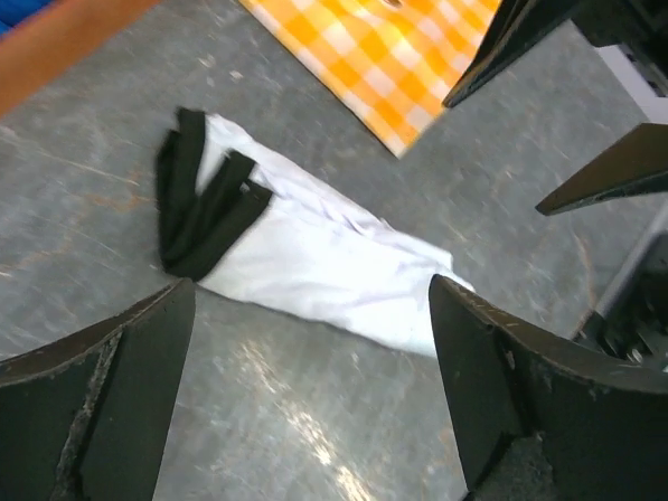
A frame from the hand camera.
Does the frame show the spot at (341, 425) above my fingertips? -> No.
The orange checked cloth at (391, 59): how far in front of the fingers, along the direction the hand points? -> Around 0.309m.
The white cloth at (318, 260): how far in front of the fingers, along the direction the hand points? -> Around 0.094m.
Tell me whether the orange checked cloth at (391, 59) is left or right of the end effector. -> Right.
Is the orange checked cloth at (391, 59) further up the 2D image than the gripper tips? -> Yes.
